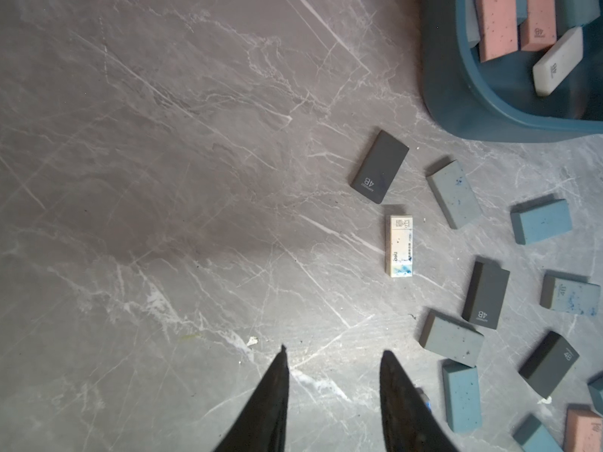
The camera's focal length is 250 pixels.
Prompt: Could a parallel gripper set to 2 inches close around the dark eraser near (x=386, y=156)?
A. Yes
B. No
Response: A.

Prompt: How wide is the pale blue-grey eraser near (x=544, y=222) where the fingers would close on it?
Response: 1.0 inches

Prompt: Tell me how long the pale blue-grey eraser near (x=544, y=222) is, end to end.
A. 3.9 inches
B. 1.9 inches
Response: B.

